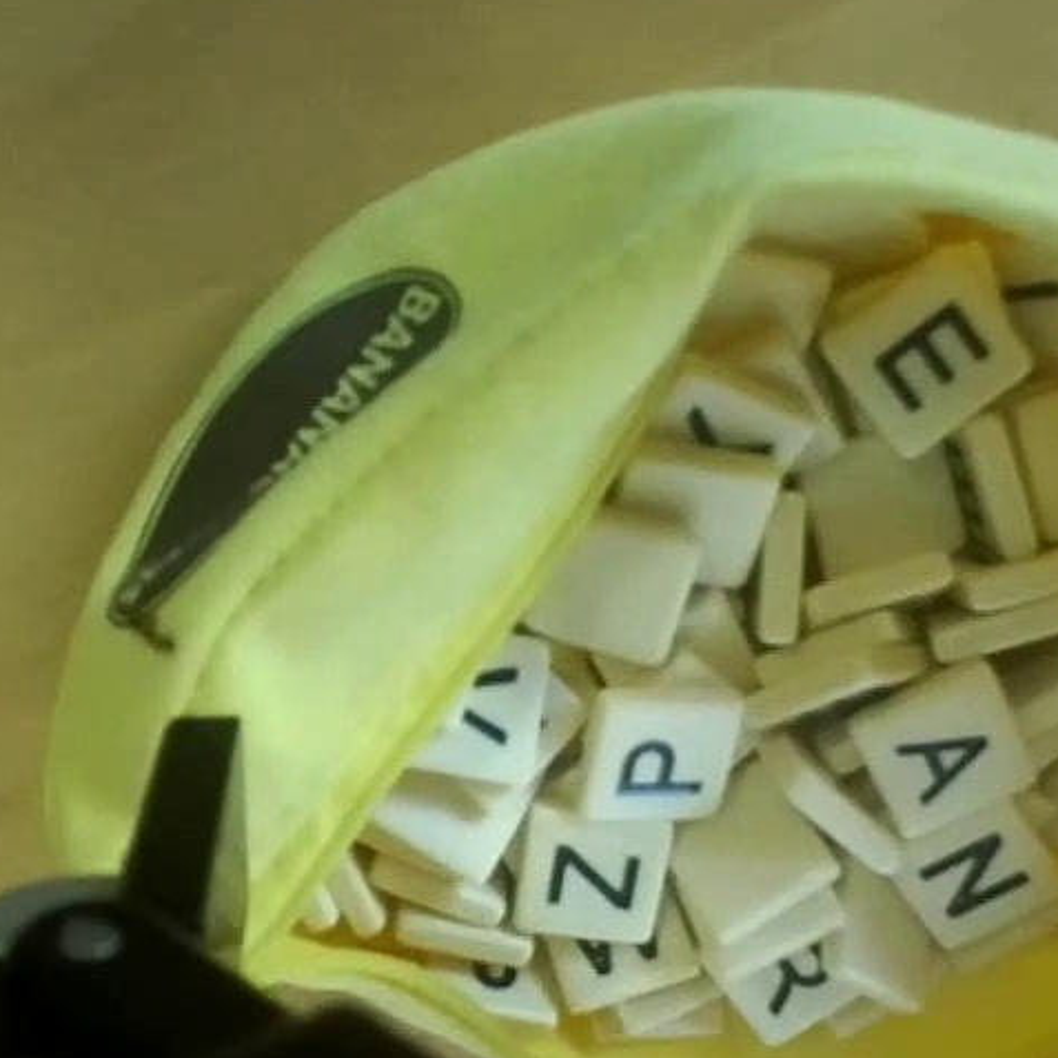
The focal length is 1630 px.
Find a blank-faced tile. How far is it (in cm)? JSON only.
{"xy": [606, 606], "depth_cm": 20.3}
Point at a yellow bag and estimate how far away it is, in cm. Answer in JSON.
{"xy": [389, 458], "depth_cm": 16.9}
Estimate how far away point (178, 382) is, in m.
0.21
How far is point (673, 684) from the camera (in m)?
0.21
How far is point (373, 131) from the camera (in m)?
0.20
